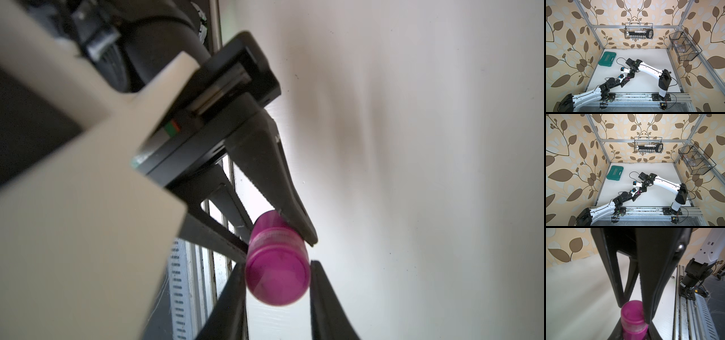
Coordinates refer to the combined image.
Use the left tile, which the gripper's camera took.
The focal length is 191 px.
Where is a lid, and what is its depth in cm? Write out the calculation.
Position in the image: (276, 278)
Edge pixels: (246, 258), (309, 258)
Span in pixels = 309 − 246 = 63 px
Actual span ≈ 3.0 cm
Depth = focal length × actual span ÷ span in pixels = 191 × 3.0 ÷ 63 = 9.1 cm
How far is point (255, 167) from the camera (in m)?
0.09
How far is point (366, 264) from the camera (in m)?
0.23
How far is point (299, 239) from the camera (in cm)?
10.2
